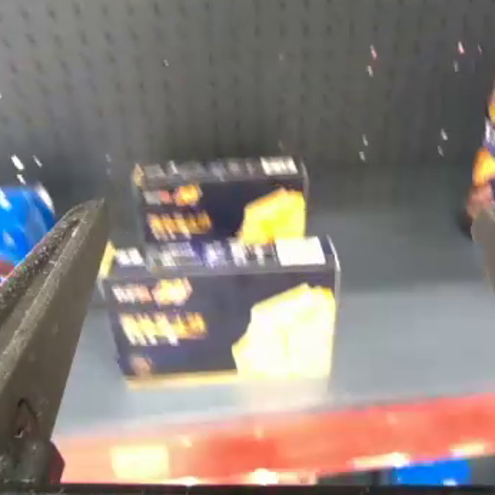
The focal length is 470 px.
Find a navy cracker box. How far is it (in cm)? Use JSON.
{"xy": [221, 304], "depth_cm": 33.2}
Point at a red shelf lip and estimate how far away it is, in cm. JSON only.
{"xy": [291, 447], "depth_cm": 32.8}
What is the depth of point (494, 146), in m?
0.438
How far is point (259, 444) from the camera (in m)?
0.329
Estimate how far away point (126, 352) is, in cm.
35.3
